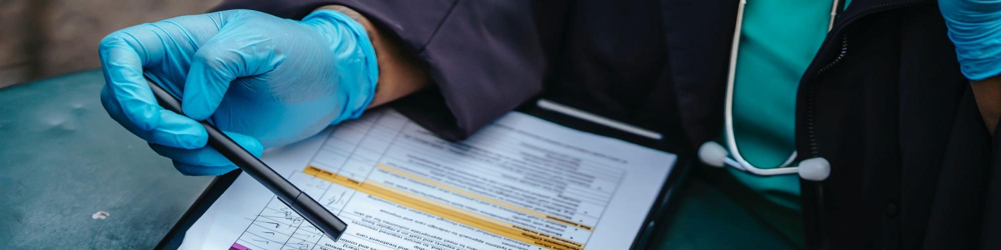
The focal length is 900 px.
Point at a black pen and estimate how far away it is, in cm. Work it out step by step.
Pixel: (260, 171)
Edge pixels: (146, 81), (340, 233)
Size in the image = sqrt((340 - 146)^2 + (233 - 81)^2) = 246 px
Physical size ≈ 12.8 cm
Distance = focal length * physical size / size in the image = 900 * 12.8 / 246 = 46.8 cm
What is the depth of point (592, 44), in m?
0.63
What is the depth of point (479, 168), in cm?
56.9
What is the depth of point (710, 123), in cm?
59.5
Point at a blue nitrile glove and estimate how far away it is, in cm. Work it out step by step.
Pixel: (237, 80)
Edge pixels: (101, 92), (377, 70)
Size in the image = sqrt((377 - 101)^2 + (92 - 70)^2) = 277 px
Physical size ≈ 15.8 cm
Distance = focal length * physical size / size in the image = 900 * 15.8 / 277 = 51.3 cm
